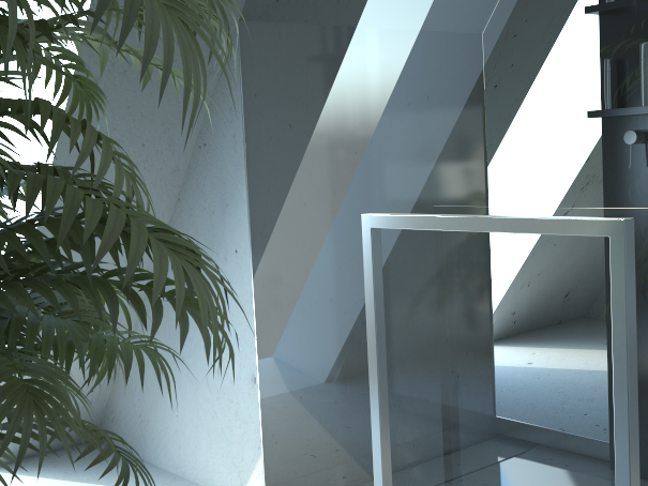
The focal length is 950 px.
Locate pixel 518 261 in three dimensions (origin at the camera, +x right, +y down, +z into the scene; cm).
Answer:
(39, 4, 191)

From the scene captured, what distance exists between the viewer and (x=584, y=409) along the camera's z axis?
1833 mm

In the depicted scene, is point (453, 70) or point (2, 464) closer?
point (2, 464)

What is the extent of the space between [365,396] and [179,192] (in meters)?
0.92

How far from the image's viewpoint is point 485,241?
6.47 ft

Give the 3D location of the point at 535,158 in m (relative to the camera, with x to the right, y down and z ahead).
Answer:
(0.41, -0.16, 1.86)

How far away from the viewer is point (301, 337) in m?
2.46

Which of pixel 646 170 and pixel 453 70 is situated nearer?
pixel 646 170

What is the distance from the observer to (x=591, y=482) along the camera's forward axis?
6.03 feet

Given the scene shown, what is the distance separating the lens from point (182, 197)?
2.83m

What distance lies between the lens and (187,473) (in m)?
2.97

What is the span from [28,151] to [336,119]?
91cm

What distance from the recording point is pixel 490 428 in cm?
202

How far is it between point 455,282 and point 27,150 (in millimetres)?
1279

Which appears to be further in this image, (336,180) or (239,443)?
(239,443)

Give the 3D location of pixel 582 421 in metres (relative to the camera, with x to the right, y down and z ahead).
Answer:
(0.49, 0.34, 1.84)

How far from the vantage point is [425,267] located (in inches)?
82.9

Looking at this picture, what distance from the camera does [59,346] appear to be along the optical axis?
1071 millimetres

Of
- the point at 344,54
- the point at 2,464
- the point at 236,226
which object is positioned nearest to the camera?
the point at 2,464

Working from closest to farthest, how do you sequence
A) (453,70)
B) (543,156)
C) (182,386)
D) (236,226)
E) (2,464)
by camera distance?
1. (2,464)
2. (543,156)
3. (453,70)
4. (236,226)
5. (182,386)

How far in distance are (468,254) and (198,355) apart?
113 cm

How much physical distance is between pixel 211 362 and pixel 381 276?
91 cm

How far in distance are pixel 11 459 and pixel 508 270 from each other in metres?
1.02
